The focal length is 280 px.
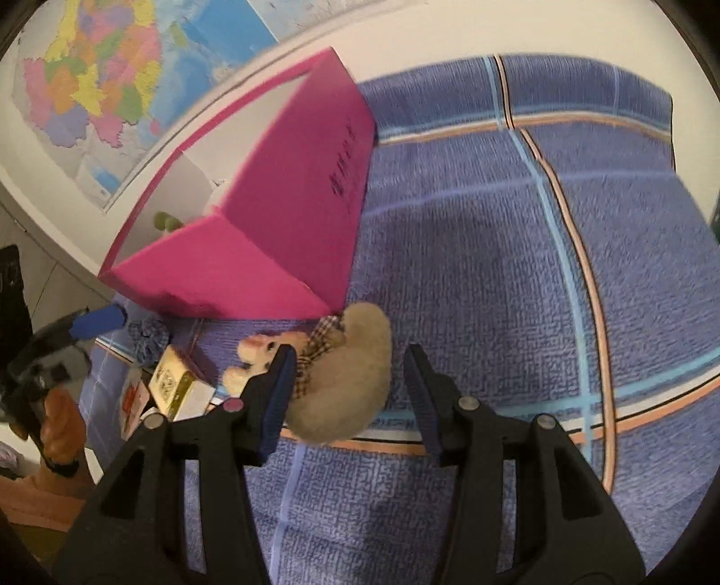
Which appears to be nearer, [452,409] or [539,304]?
[452,409]

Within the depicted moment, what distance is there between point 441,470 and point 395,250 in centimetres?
13.9

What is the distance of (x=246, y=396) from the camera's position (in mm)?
83

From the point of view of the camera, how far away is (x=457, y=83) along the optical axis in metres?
0.218

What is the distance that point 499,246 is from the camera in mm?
155

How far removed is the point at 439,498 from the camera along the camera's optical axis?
0.320 feet

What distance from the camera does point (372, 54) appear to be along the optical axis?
229mm

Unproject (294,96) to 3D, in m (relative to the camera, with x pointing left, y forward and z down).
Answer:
(0.035, 0.145, -0.117)

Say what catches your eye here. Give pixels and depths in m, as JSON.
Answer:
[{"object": "teddy bear", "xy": [341, 383], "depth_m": 0.114}, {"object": "blanket", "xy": [495, 269], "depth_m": 0.149}]

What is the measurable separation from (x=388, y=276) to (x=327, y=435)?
0.354 ft

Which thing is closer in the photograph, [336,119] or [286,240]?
[286,240]

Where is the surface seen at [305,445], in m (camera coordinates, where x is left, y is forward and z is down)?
(0.026, 0.143, 0.097)

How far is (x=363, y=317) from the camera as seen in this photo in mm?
140

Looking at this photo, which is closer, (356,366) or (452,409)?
(452,409)

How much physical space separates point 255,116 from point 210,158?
118 millimetres

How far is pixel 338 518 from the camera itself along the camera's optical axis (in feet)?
0.362

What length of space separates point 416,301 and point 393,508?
11.9 cm

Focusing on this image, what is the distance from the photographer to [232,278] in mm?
156
